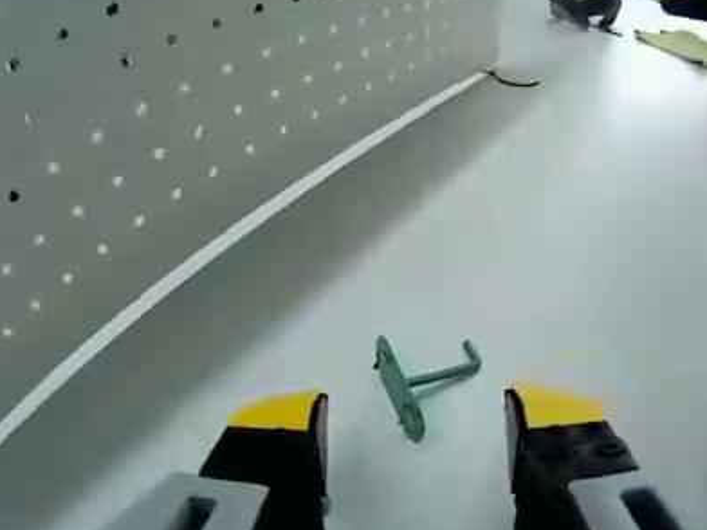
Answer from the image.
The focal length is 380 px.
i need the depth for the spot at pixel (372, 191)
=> About 24.6cm.
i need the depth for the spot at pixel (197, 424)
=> About 15.4cm.
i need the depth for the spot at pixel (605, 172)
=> About 22.7cm.
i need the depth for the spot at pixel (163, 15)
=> About 13.2cm.
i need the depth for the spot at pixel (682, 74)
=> About 35.2cm.
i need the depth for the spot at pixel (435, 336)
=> About 16.9cm.
